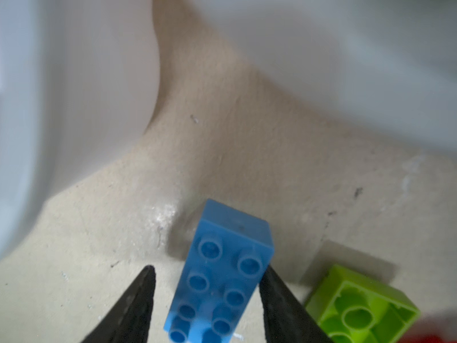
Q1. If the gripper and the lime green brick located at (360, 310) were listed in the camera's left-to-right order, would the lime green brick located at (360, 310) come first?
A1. No.

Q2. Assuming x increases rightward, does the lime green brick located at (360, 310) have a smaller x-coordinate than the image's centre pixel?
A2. No.

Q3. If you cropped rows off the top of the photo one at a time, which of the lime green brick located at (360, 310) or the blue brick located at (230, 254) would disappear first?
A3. The blue brick.

